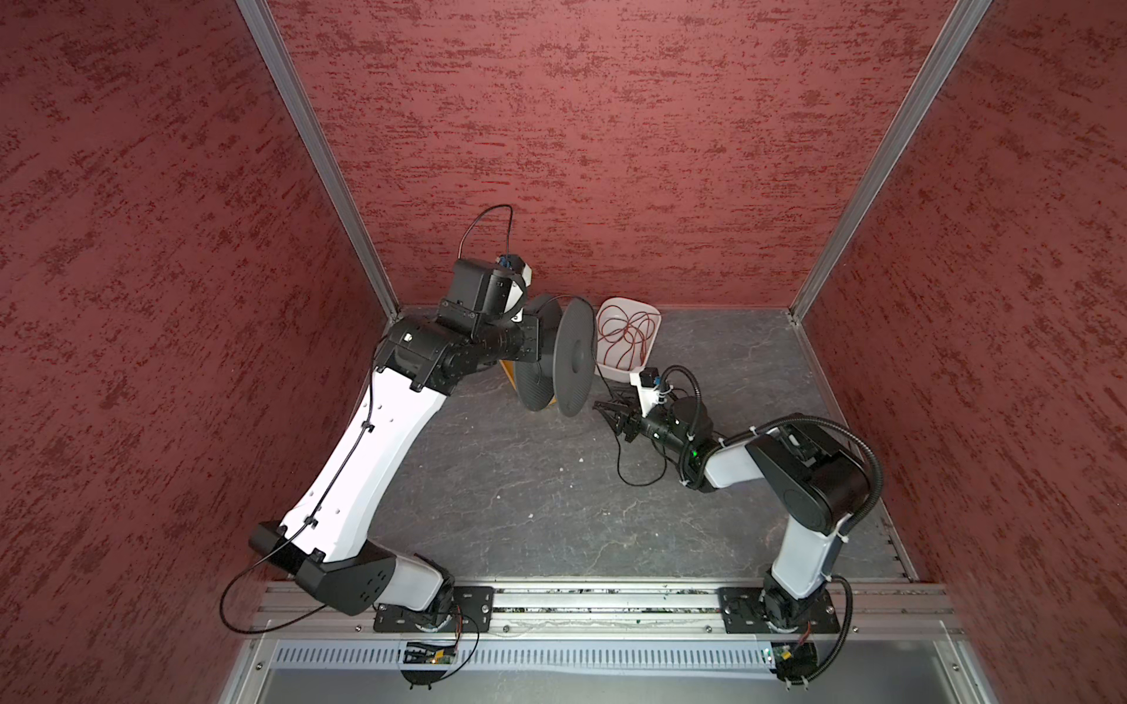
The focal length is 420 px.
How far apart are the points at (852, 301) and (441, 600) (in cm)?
108.9
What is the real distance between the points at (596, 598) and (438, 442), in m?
0.471
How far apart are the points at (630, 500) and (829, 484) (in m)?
0.458
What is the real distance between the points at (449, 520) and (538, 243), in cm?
68.1
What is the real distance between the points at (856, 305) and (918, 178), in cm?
29.8
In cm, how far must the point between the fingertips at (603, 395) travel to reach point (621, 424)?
9.0
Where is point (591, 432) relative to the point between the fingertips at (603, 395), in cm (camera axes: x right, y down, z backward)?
-2.0, 9.8, -10.6
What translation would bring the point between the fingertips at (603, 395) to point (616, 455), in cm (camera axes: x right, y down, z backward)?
3.4, 14.3, -6.7
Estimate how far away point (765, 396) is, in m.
1.055
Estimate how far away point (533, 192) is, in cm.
97.7
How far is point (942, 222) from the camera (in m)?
0.781
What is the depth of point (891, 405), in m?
0.910
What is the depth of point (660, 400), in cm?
80.5
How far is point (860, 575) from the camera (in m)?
0.805
